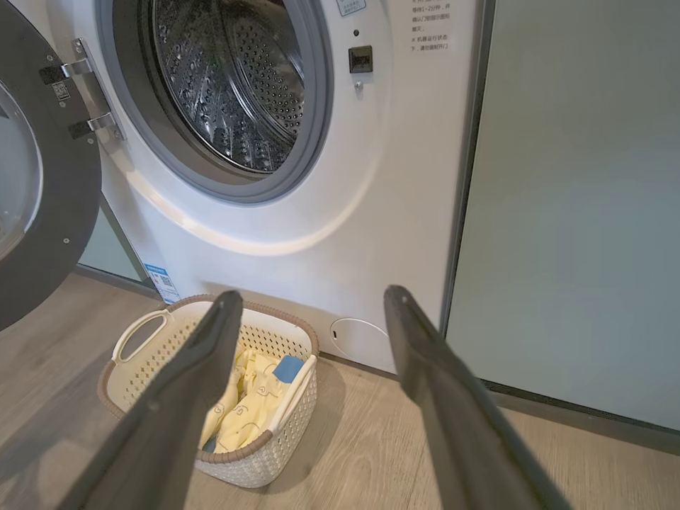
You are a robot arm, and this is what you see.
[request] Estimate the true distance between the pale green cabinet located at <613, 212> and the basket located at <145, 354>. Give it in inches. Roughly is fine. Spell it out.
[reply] twenty-four inches
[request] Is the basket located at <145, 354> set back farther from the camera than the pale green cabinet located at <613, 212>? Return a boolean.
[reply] true
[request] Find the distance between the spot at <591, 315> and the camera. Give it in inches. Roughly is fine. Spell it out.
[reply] fifteen inches
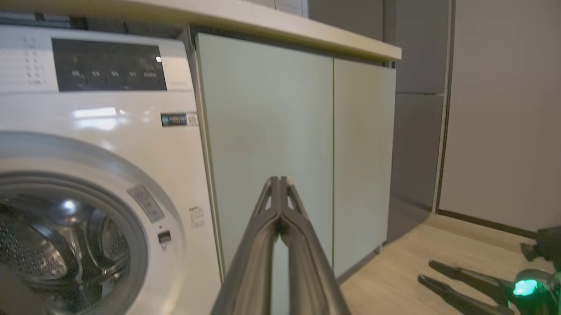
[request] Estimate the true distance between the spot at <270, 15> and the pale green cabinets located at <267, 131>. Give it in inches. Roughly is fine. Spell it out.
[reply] ten inches
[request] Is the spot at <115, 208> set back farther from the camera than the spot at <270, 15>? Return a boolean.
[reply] false
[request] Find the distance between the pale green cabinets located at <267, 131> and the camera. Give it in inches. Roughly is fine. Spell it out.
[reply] twenty inches
